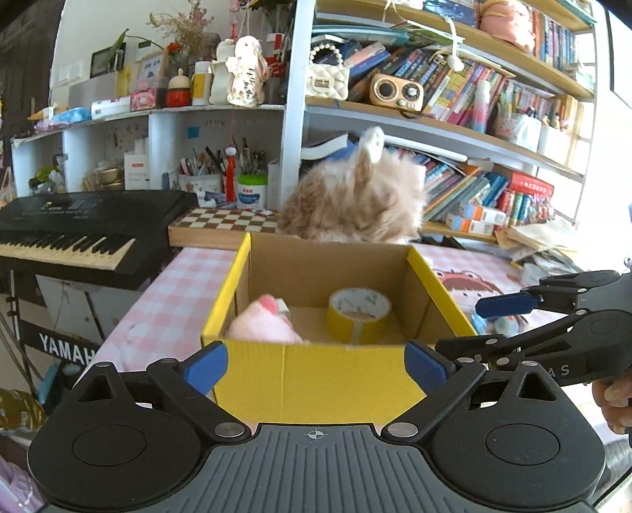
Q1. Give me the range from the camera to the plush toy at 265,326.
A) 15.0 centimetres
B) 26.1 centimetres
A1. B

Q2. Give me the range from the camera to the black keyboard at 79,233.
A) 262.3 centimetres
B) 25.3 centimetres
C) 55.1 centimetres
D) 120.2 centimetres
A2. C

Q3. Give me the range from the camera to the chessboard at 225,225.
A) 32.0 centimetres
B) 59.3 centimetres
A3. B

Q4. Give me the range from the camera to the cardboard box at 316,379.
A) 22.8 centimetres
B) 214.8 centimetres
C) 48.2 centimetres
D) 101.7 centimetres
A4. A

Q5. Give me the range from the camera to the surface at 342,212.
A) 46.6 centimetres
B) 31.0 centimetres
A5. A

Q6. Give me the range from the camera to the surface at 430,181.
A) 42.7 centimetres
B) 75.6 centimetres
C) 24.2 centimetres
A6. B

